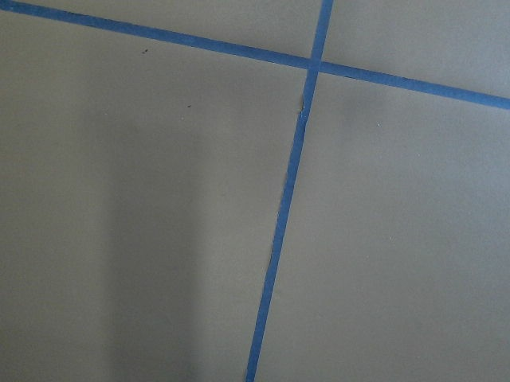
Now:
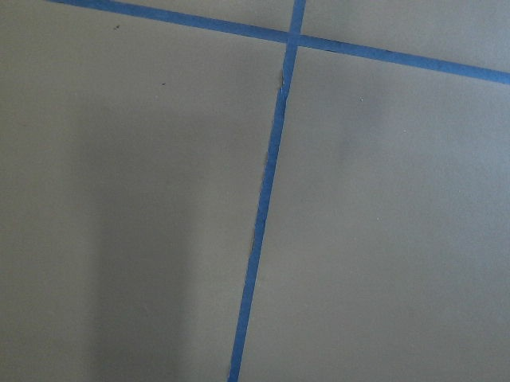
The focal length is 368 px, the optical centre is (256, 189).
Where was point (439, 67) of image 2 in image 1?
[454, 94]
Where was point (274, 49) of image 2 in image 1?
[295, 75]
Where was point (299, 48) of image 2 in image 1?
[319, 74]
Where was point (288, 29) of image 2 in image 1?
[309, 56]
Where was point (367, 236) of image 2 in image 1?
[379, 254]
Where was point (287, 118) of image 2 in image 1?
[306, 141]
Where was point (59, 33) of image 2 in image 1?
[89, 55]
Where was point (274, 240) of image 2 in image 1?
[290, 256]
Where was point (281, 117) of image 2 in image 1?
[300, 140]
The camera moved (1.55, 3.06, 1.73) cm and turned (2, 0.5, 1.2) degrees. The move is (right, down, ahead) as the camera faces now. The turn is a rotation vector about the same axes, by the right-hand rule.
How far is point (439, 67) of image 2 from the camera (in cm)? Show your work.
In image 1: (454, 94)
Lens distortion: small
Corrected for the turn = (454, 94) rotated by (-2, -0.5, -1.2) degrees = (446, 104)
Disparity in y = 104 - 67 = 37 px
Pixels from centre = 104 - 189 = -85 px
Depth = (focal length * move down - pixels from centre * move ahead) / disparity = (368 * 3.06 - (-85) * 1.73) / 37 = (1126.08 - (-147.05)) / 37 = 1273.13 / 37 = 34.4 cm
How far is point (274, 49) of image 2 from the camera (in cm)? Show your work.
In image 1: (295, 75)
Lens distortion: small
Corrected for the turn = (295, 75) rotated by (-2, -0.5, -1.2) degrees = (289, 88)
Disparity in y = 88 - 49 = 39 px
Pixels from centre = 88 - 189 = -101 px
Depth = (focal length * move down - pixels from centre * move ahead) / disparity = (368 * 3.06 - (-101) * 1.73) / 39 = (1126.08 - (-174.73)) / 39 = 1300.81 / 39 = 33.4 cm
